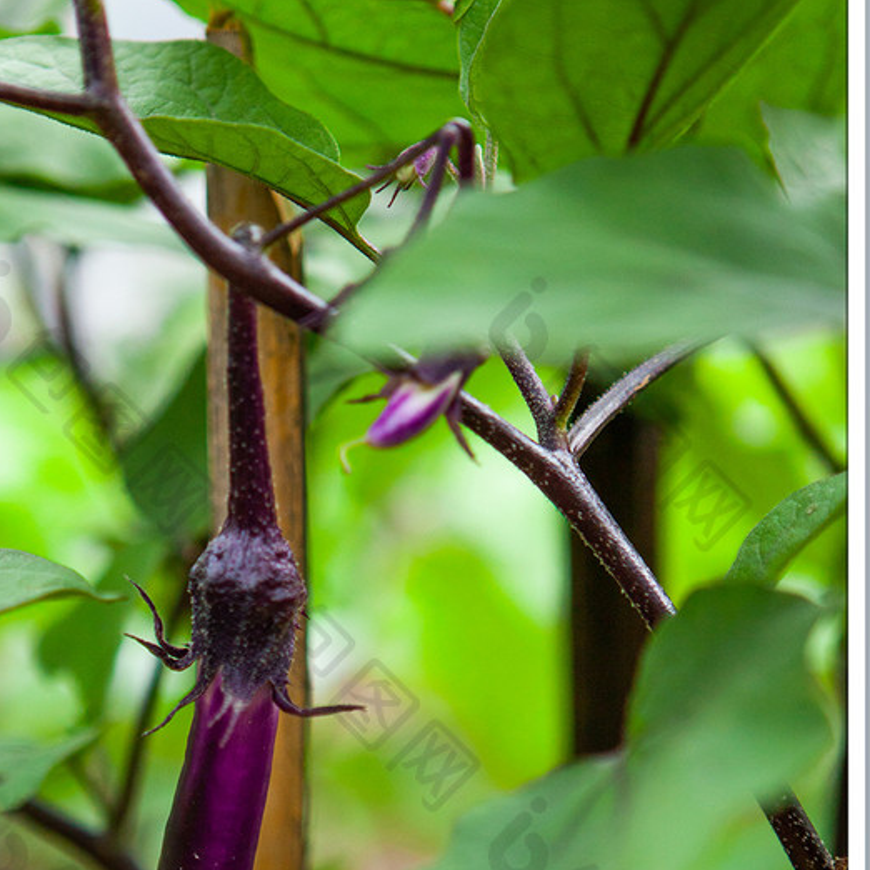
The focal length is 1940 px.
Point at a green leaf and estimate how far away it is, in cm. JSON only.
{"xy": [609, 265], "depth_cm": 43.8}
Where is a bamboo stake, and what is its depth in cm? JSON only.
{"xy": [282, 840], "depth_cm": 65.7}
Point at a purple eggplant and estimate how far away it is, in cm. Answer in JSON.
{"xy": [230, 824], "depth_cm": 49.5}
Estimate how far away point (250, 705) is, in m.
0.50
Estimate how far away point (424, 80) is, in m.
0.62
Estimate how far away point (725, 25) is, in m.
0.49
